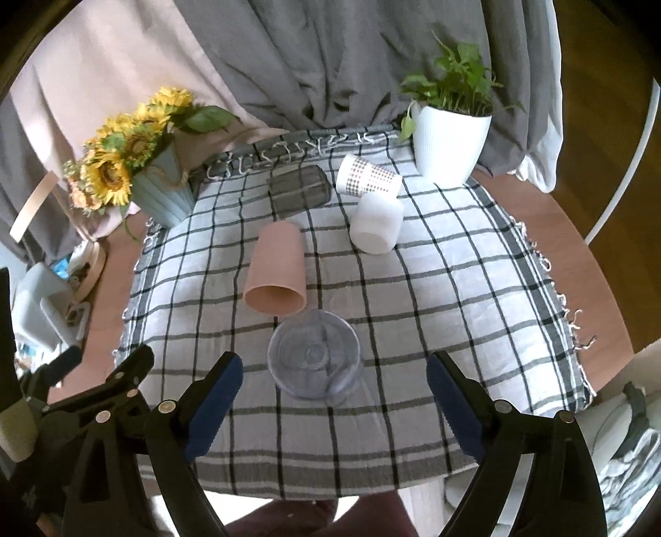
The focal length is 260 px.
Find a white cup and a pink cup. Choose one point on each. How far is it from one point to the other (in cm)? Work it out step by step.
White cup: at (377, 219), depth ≈ 31.1 cm
Pink cup: at (279, 237), depth ≈ 30.8 cm
Gap across the image ≈ 12.5 cm
Depth gap = 31.1 - 30.8 = 0.3 cm
Distance = √(gap across the image² + depth gap²) = √(12.5² + 0.3²) = 12.5 cm
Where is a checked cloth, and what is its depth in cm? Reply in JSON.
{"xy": [464, 286], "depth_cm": 30.8}
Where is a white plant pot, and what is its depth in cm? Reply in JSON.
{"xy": [448, 140], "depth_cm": 32.7}
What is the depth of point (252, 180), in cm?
48.9
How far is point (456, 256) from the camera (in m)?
0.334
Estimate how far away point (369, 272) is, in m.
0.338
